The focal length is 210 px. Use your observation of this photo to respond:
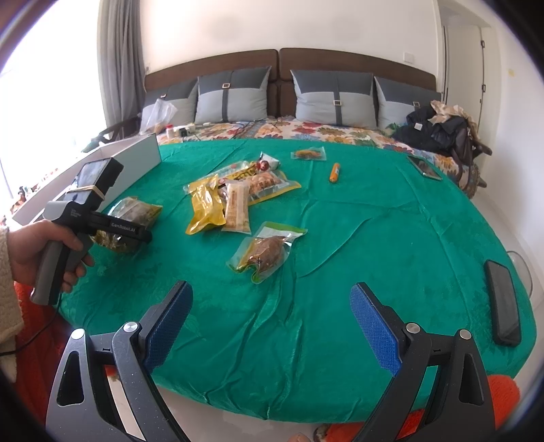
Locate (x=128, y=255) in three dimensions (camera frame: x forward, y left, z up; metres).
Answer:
(0.273, 0.222, -0.048)

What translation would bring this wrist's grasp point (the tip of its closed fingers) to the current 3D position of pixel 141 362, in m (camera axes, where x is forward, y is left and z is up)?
(-0.078, 0.045, -0.011)

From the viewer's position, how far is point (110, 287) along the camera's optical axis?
22.4 centimetres

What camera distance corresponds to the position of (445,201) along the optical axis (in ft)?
1.188

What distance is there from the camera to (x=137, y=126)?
1.581 metres

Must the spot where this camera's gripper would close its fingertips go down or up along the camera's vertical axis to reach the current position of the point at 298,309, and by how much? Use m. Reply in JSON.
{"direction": "down", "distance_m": 0.053}

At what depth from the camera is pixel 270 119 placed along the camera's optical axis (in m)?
1.323

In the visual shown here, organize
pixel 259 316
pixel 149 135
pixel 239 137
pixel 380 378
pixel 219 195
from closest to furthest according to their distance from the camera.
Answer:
pixel 380 378 → pixel 259 316 → pixel 219 195 → pixel 149 135 → pixel 239 137

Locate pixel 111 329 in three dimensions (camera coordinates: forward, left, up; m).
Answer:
(0.175, 0.191, -0.126)

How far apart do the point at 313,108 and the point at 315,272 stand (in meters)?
1.295

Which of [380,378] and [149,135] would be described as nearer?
[380,378]

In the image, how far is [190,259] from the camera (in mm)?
269

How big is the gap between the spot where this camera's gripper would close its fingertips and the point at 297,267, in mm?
131

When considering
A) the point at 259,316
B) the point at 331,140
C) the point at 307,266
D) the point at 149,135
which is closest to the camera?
the point at 259,316

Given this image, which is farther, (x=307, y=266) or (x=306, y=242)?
(x=306, y=242)

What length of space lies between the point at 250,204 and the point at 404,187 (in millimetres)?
355

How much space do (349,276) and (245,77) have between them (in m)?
1.514

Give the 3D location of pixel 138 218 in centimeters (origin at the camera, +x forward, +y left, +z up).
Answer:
(28.9, 20.9, 1.2)

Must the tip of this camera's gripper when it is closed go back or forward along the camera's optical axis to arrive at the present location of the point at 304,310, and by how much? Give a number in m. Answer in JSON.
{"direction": "forward", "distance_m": 0.077}

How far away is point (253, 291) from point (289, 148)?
0.494 metres

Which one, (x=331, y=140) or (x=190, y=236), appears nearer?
(x=190, y=236)

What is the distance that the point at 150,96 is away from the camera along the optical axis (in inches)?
54.60

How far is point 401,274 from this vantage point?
0.230m

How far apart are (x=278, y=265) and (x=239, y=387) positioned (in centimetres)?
14.5

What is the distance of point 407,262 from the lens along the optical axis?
0.243 m

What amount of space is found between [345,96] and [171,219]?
1343mm

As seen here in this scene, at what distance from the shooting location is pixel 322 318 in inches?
7.78
